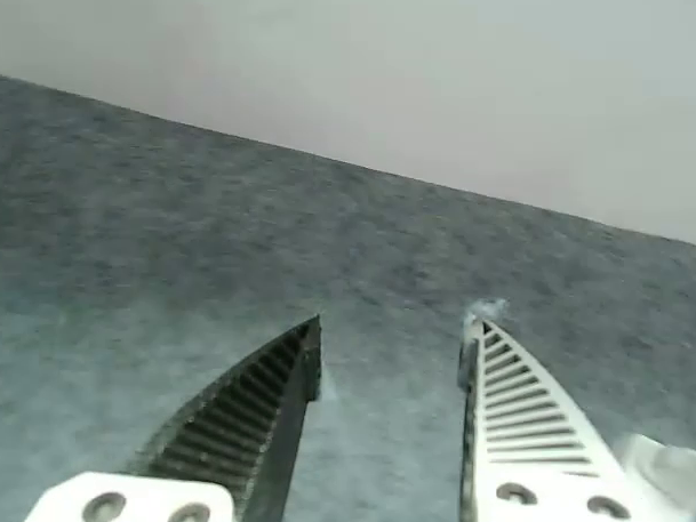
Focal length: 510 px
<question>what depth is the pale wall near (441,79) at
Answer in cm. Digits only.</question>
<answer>22.5</answer>
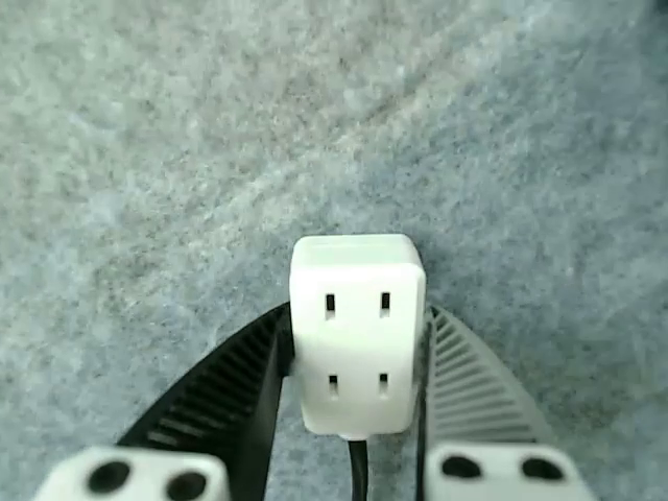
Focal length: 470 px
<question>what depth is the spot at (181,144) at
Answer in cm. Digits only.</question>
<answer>11.5</answer>
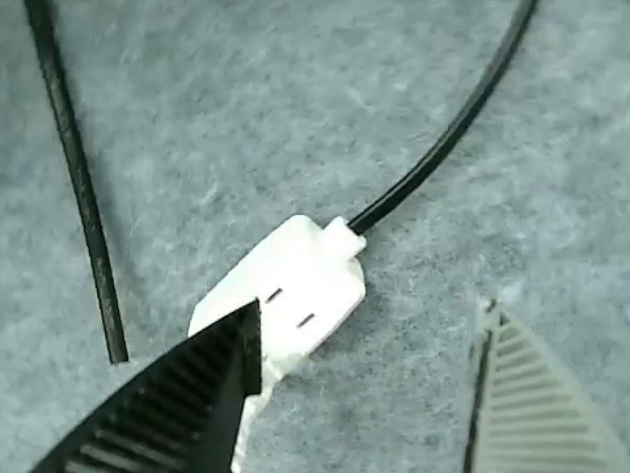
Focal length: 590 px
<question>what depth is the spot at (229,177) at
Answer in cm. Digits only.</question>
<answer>17.3</answer>
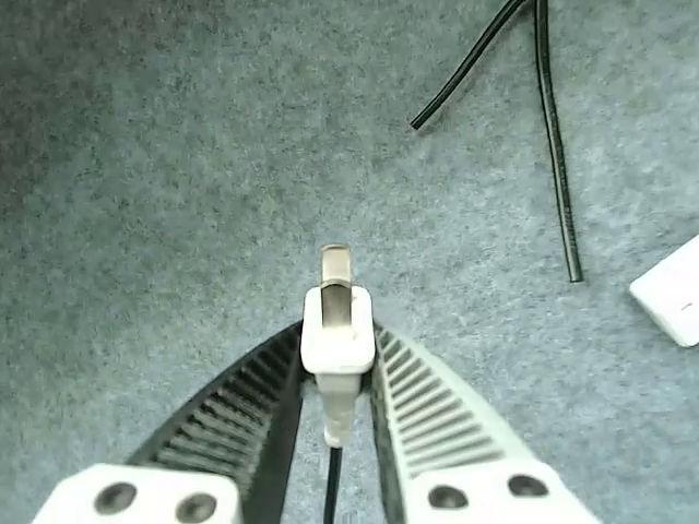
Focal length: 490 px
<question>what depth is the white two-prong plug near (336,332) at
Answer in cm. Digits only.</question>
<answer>11.5</answer>
